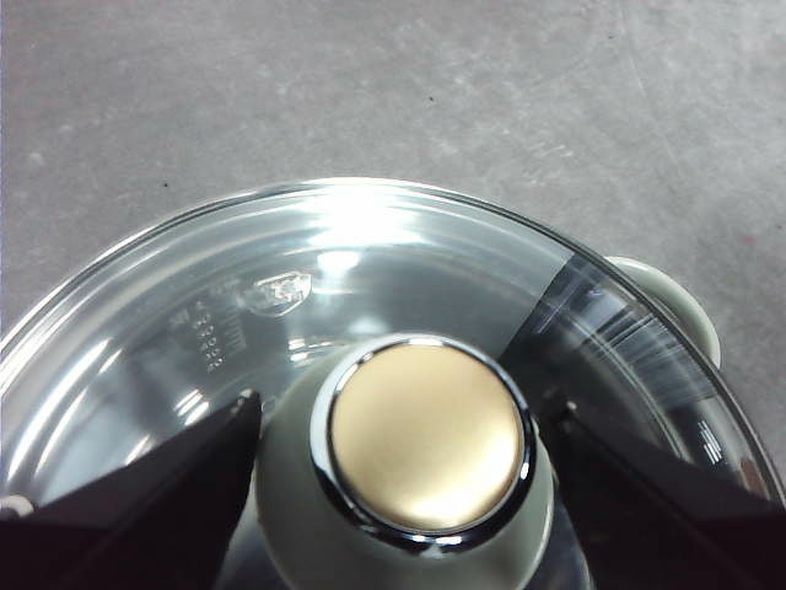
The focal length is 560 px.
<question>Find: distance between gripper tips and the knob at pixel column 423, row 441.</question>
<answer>2.7 centimeters</answer>
